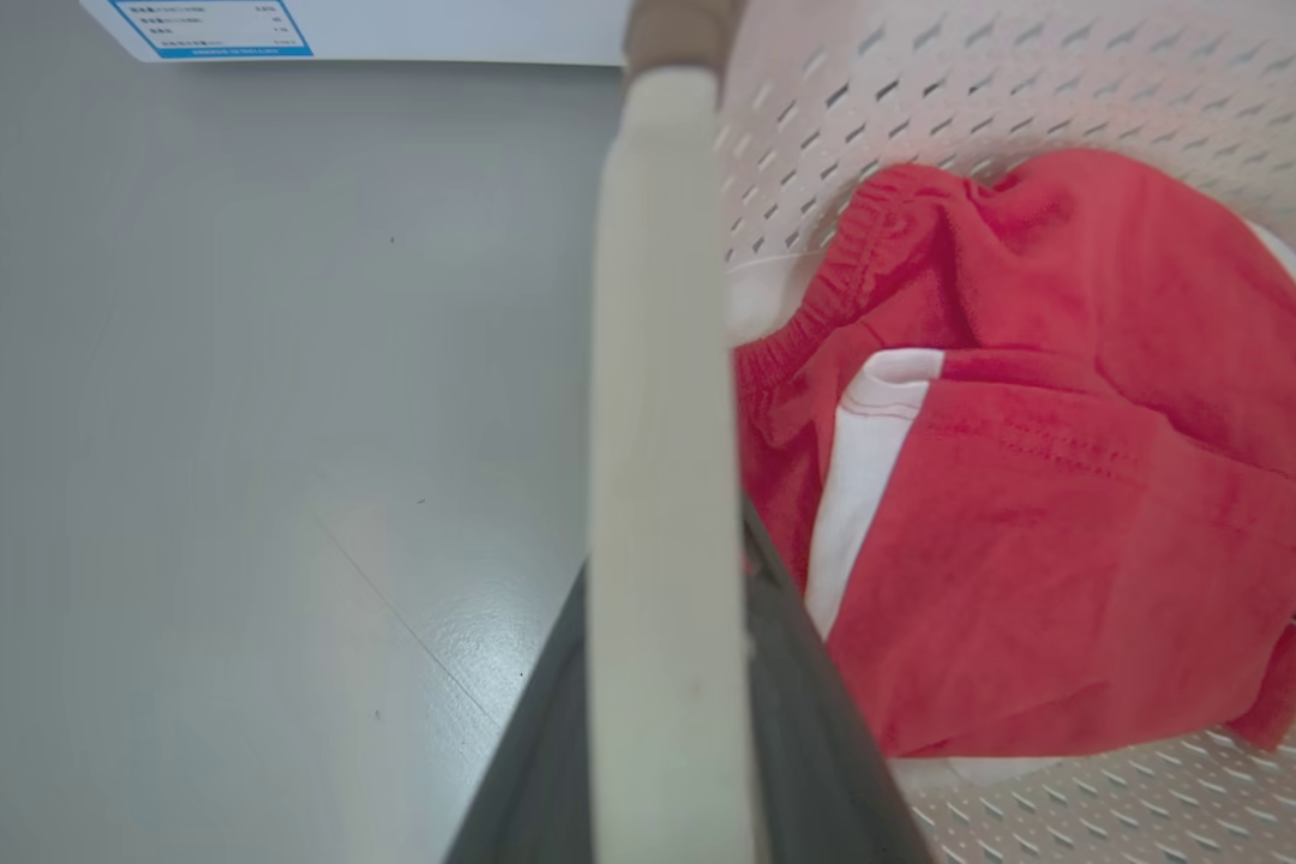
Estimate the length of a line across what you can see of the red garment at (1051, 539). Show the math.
Real span: about 16.0 cm
Endpoints: (1035, 159), (1061, 753)
Apparent span = sqrt((1061 - 1035)^2 + (753 - 159)^2) = 595 px
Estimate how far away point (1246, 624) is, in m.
0.156
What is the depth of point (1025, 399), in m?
0.139
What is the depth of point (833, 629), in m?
0.147
